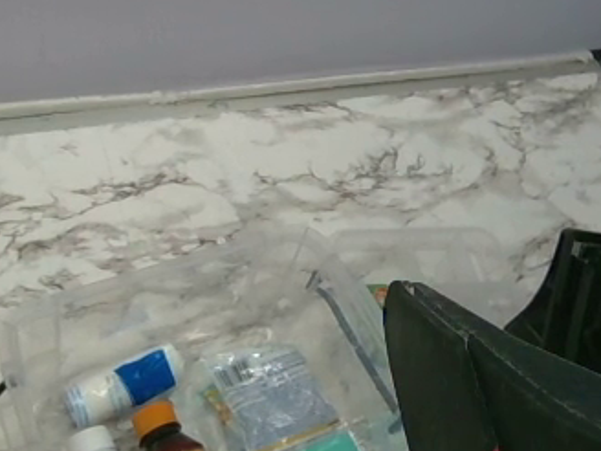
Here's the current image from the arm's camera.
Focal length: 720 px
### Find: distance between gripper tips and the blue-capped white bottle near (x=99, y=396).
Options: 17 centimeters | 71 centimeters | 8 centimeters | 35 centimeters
35 centimeters

